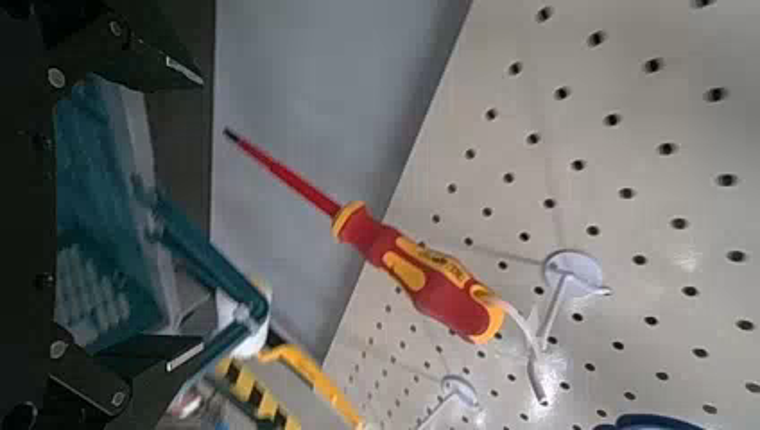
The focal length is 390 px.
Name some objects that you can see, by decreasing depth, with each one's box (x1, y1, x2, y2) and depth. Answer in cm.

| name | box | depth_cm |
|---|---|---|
| white pegboard hook | [416, 374, 482, 430] | 35.1 |
| yellow tool | [258, 344, 364, 430] | 33.2 |
| white pegboard hook | [536, 251, 611, 351] | 24.5 |
| red yellow screwdriver | [224, 129, 505, 344] | 18.7 |

